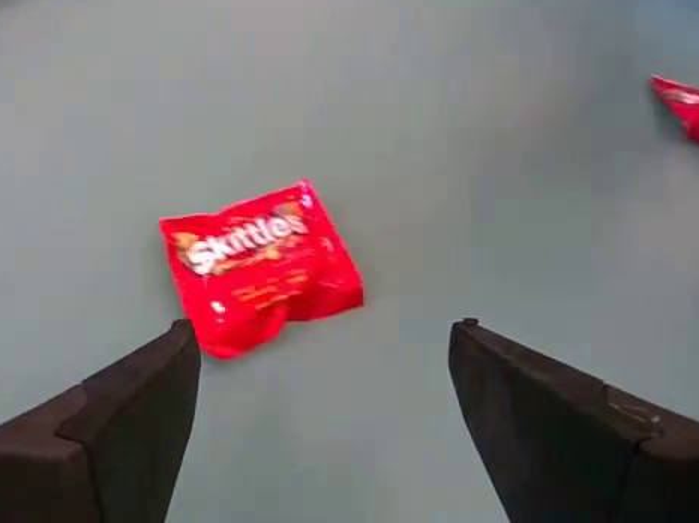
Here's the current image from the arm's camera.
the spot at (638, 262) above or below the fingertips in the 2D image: above
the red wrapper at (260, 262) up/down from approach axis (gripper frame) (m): down 0.023
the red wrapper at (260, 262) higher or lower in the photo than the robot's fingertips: higher
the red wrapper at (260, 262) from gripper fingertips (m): 0.118
